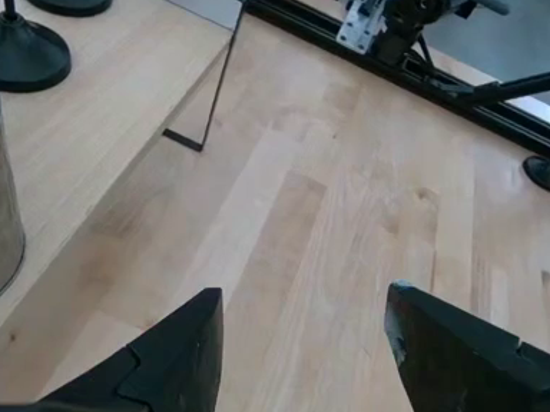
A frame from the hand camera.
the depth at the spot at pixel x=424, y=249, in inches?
Its depth is about 20.9 in.
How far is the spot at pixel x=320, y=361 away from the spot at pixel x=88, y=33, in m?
They're about 0.324 m apart.
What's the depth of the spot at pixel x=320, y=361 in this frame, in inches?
I'd say 15.8 in.
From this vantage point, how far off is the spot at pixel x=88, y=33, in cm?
34.2 cm from the camera.
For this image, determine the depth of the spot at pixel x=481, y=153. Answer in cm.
Estimated at 69.9 cm.
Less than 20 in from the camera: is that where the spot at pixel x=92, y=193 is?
Yep
